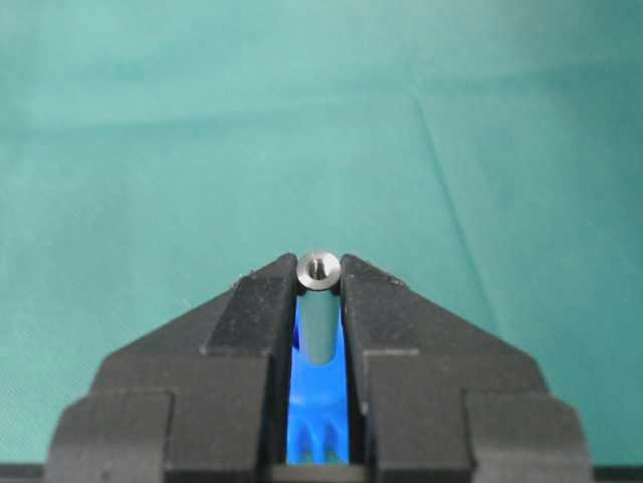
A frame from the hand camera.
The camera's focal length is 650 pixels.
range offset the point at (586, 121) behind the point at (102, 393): 26.6 cm
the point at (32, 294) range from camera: 29.2 cm
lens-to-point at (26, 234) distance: 31.1 cm
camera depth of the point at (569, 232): 30.7 cm
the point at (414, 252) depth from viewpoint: 30.3 cm
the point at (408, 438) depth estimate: 8.2 cm
